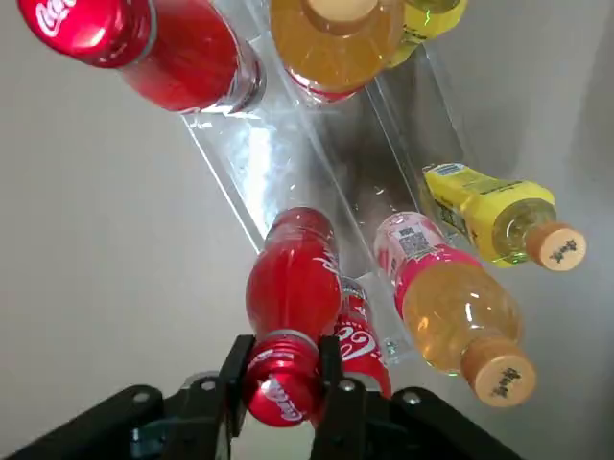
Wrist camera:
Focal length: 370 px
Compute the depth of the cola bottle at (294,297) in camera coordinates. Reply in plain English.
Depth: 6.6 inches.
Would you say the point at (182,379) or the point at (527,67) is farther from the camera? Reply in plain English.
The point at (182,379).
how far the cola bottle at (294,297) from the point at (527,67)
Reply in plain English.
It's about 15.7 inches.
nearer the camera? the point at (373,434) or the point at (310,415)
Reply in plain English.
Pretty sure it's the point at (373,434).
